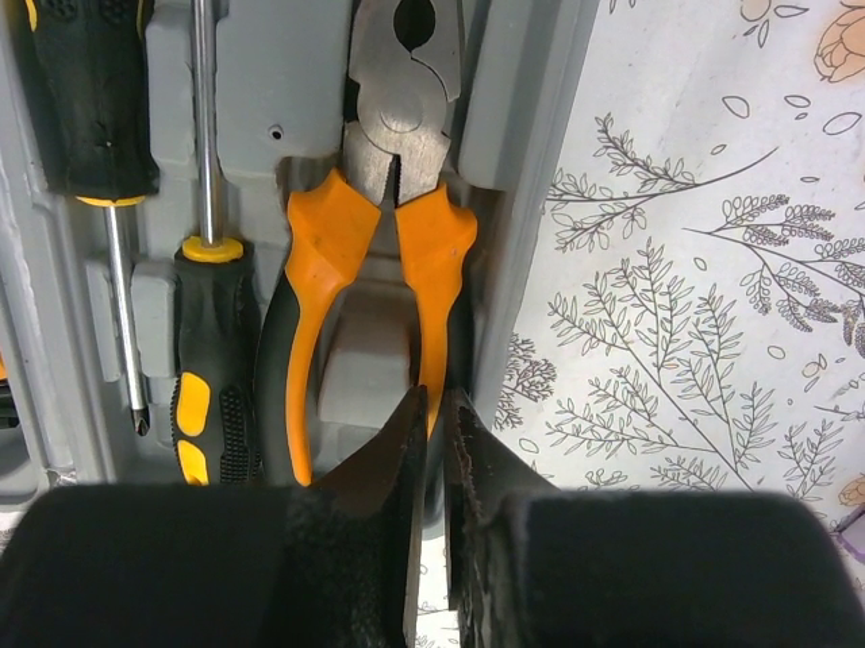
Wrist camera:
> If I exchange the positions of the orange-handled pliers @ [398, 138] and the black-and-yellow screwdriver @ [218, 311], which way does the black-and-yellow screwdriver @ [218, 311] travel in this photo, left or right?
right
> To approach the black-and-yellow screwdriver @ [218, 311] from the side away from the orange-handled pliers @ [398, 138], do I come in from the left or right, in the camera view?
left
> If a scanner read this picture from top to bottom, which of the black-and-yellow screwdriver @ [218, 311] or the orange-handled pliers @ [398, 138] would get scanned last?
the black-and-yellow screwdriver
